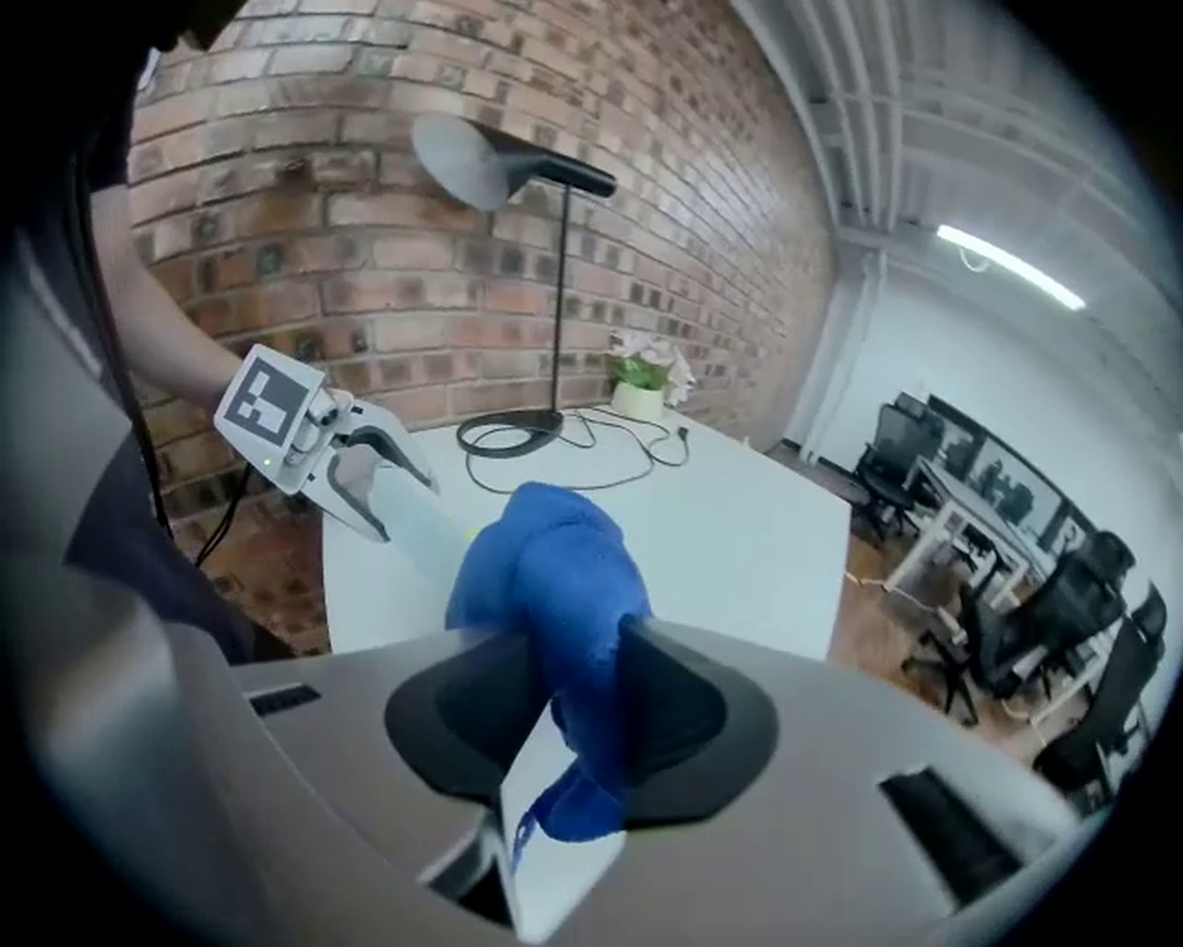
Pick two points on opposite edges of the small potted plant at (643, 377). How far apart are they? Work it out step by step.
True size ≈ 19.4 cm
Edge pixels: (608, 368), (687, 388)
Size in the image = √((687 - 608)² + (388 - 368)²) = 81 px
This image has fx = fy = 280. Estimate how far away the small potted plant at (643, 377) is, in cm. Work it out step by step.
Distance = focal length × true size / size in the image = 280 × 19.4 / 81 = 67.1 cm
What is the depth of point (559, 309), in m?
0.43
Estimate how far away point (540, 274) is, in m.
0.45
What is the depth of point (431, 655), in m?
0.06
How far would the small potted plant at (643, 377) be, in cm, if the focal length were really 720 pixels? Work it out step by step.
Distance = focal length × true size / size in the image = 720 × 19.4 / 81 = 172.4 cm
